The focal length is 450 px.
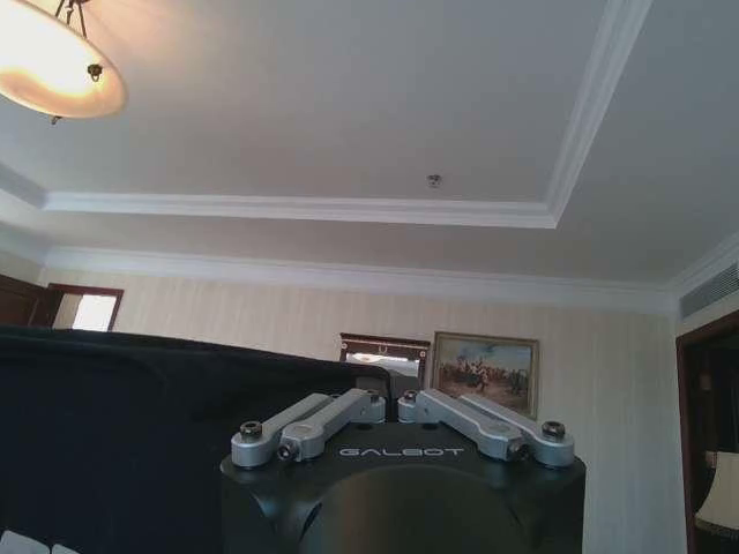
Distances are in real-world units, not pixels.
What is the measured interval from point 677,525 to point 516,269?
1.984m

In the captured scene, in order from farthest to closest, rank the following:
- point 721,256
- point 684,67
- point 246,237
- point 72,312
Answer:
1. point 72,312
2. point 246,237
3. point 721,256
4. point 684,67

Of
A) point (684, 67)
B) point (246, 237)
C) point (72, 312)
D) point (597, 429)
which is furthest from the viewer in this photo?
point (72, 312)

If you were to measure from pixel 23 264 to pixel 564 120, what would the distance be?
5089 mm

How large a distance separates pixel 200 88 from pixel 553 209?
2.022 meters

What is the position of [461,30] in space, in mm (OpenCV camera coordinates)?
(349, -896, 1610)

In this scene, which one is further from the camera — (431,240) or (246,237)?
(246,237)

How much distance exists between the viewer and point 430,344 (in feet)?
11.766

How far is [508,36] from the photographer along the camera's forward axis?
5.268ft

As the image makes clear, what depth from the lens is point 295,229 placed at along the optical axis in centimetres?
335.1

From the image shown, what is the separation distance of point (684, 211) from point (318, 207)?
7.035ft

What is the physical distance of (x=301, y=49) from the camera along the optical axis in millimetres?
1792

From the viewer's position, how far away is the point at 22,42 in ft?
4.846

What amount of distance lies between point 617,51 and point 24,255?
5329 mm

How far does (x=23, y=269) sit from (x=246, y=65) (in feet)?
13.312

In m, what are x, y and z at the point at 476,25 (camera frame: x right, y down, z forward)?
(0.397, -0.899, 1.586)

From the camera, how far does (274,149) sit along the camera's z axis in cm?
255.8

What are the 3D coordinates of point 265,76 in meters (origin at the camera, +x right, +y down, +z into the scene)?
(-0.434, -0.896, 1.979)

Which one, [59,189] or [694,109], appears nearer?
[694,109]

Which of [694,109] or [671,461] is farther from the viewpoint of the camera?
[671,461]

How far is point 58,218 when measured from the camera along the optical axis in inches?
151.95

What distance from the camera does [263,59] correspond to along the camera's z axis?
1877mm

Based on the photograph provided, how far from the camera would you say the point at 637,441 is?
3.128 meters
